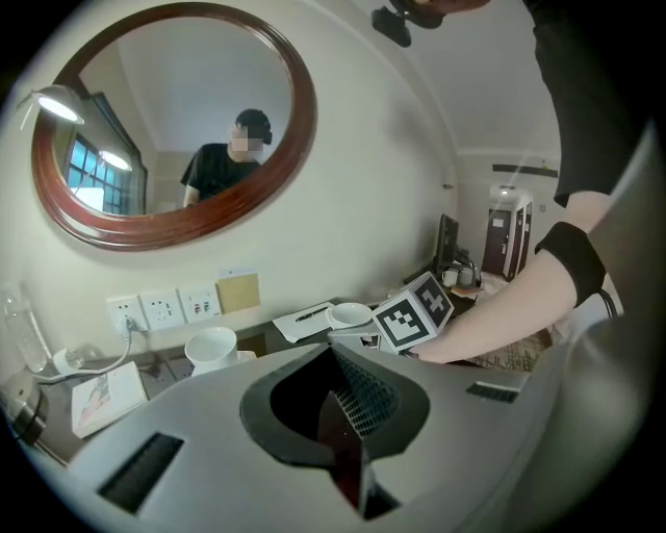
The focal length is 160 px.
distance camera to the held cup near x=351, y=313 ... 33.4 cm
nearer of the point at x=432, y=154 and the point at x=305, y=226 ... the point at x=305, y=226
straight-line distance the point at x=389, y=237 to the held cup near x=351, y=313 ... 60.5 cm
the point at x=203, y=298 depth estimate ... 30.9 cm
